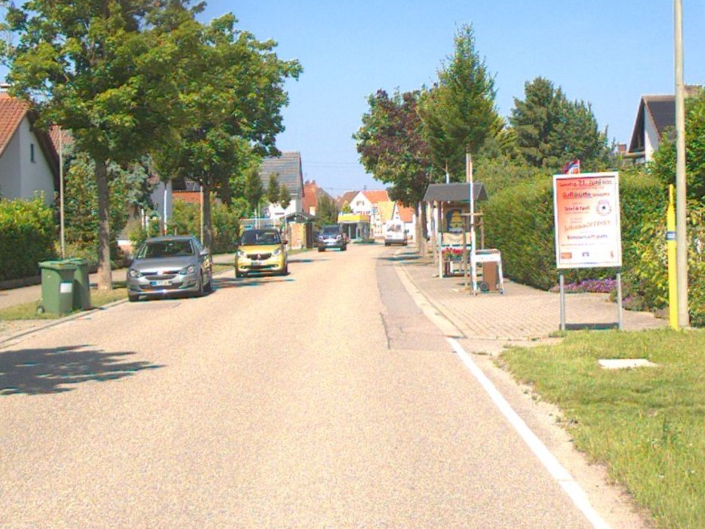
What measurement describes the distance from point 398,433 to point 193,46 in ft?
78.0

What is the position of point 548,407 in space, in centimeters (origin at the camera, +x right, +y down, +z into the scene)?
(175, 121, 1158)

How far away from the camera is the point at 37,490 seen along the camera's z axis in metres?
7.85

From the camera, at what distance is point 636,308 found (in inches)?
867

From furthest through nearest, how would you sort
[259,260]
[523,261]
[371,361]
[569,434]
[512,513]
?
1. [259,260]
2. [523,261]
3. [371,361]
4. [569,434]
5. [512,513]

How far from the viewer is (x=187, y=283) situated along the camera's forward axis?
101ft

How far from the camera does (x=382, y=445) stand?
365 inches

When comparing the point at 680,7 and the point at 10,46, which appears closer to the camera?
the point at 680,7

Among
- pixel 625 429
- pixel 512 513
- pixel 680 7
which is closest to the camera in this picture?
pixel 512 513

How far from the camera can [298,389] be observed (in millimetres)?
12530

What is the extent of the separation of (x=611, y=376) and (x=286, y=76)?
44856 mm

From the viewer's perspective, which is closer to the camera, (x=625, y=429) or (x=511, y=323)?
(x=625, y=429)

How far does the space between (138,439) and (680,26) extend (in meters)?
12.0

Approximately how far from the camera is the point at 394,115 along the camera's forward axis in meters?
51.4

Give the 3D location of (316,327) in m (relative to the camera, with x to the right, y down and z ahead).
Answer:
(-0.56, 0.94, 20.23)

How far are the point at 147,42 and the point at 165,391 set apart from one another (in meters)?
20.9

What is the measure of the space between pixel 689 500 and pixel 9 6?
31.5 metres

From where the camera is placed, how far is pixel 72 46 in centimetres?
3229

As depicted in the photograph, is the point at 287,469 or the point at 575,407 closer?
the point at 287,469

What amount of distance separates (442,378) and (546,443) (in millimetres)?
4058

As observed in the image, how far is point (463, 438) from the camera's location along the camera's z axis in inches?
383

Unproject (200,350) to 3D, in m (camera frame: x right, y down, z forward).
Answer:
(-1.95, 1.05, 16.83)

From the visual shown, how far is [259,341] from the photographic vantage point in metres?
18.0
